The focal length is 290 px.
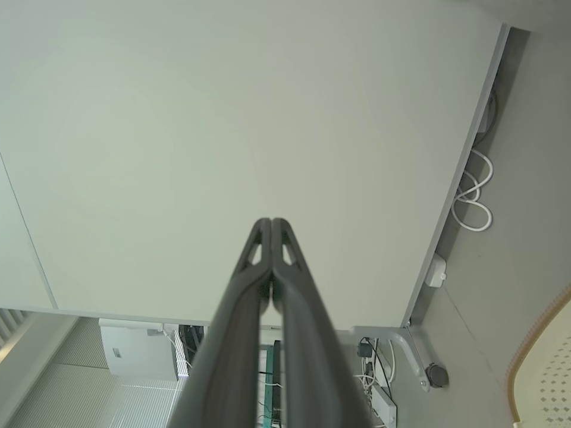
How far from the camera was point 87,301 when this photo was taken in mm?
929

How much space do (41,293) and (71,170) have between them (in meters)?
0.501

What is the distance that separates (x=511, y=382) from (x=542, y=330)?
0.098 m

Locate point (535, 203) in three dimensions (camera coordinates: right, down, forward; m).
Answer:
(0.504, -0.021, 0.586)

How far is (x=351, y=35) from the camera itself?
58.4cm

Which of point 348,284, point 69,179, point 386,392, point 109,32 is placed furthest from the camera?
point 386,392

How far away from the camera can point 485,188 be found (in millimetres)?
730

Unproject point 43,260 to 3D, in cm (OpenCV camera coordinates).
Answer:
(-74.6, 14.4, 84.6)

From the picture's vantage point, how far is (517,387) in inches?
16.81

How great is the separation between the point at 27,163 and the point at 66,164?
0.345 feet

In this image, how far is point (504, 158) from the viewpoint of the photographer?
67.0 cm

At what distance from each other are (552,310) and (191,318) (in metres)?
0.917

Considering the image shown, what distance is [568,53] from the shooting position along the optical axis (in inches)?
20.11

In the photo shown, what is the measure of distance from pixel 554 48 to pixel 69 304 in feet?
4.742

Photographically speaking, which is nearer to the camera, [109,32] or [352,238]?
[109,32]

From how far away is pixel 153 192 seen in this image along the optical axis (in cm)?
74.4

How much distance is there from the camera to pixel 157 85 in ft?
2.037

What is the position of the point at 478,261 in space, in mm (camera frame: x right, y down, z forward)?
(491, 122, 745)

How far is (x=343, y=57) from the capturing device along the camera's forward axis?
60.4cm

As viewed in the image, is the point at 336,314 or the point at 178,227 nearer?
the point at 178,227

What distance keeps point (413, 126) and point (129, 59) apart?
643 mm

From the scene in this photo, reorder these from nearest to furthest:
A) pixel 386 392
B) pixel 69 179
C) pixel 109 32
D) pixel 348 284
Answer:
pixel 109 32 < pixel 69 179 < pixel 348 284 < pixel 386 392

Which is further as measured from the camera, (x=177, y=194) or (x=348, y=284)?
(x=348, y=284)
